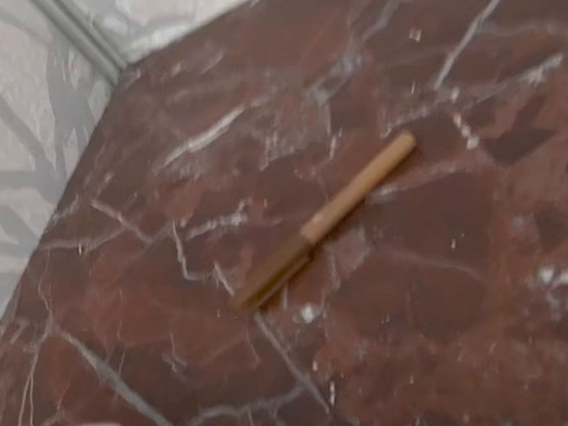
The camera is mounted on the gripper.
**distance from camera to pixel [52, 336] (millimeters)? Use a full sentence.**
The distance from the camera to pixel [52, 336] is 476 millimeters.

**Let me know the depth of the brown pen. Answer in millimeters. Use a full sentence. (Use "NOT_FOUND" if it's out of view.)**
The image puts the brown pen at a depth of 371 millimeters.

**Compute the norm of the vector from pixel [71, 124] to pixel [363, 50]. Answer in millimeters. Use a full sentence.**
The straight-line distance between pixel [71, 124] and pixel [363, 50] is 425 millimeters.

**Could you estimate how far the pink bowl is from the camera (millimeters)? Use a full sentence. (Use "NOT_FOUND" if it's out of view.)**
NOT_FOUND

